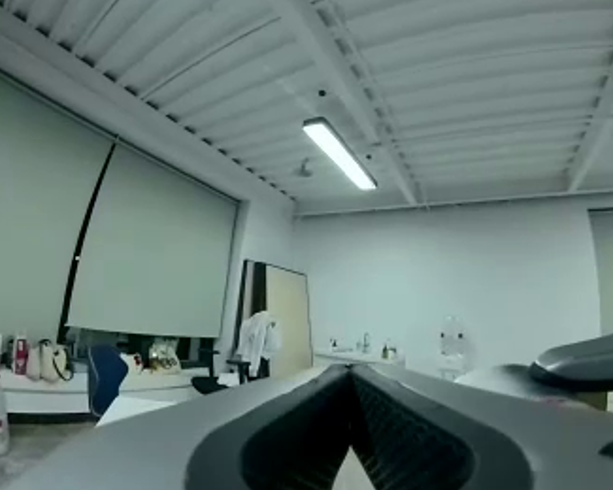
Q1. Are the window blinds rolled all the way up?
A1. No, the blinds are pulled down over most of the windows.

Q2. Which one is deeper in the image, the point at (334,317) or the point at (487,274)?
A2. the point at (334,317)

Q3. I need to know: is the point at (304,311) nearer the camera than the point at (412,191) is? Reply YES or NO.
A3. NO

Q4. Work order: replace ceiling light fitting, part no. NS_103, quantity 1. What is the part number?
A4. NS_103

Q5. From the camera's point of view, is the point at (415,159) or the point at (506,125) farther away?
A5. the point at (415,159)

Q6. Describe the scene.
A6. This is a tilted, wide-angle view of a white room with a ribbed ceiling and a lit rectangular lamp. Large pale blinds cover the windows on the left, with a blue chair and a cluttered ledge below them. Gripper fingers fill the bottom foreground, and a tall framed panel leans near the far corner.

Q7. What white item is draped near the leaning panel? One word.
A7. Coat

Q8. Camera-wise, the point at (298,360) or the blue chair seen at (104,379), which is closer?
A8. the blue chair seen at (104,379)

